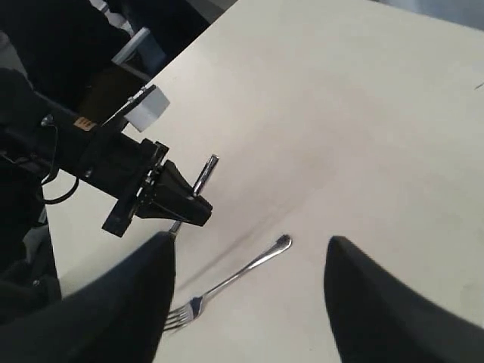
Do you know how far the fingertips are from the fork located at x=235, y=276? roughly 35.3 centimeters
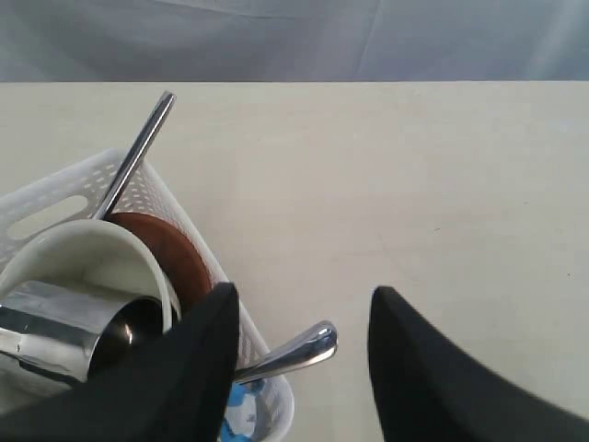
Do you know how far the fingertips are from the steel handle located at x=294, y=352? roughly 10.6 centimeters
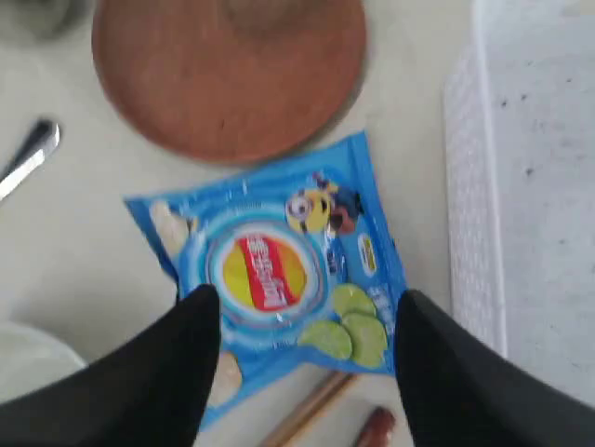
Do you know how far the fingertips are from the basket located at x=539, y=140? roughly 20.0 centimeters
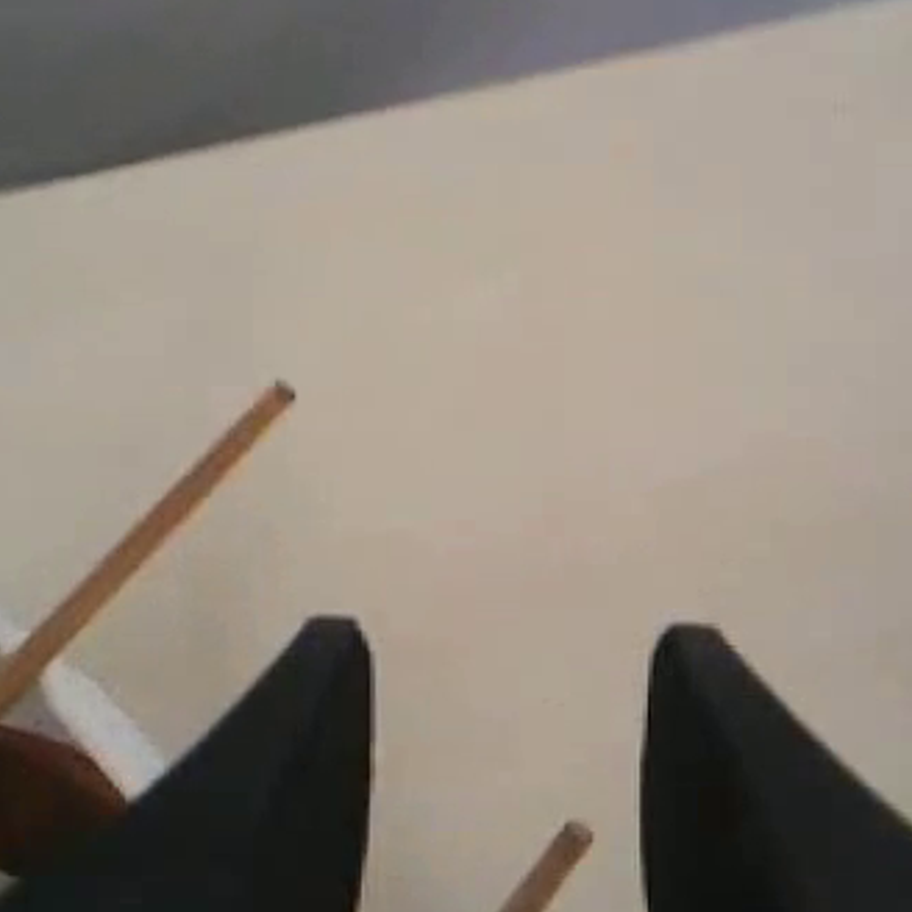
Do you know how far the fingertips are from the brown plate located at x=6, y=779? roughly 19.6 centimeters
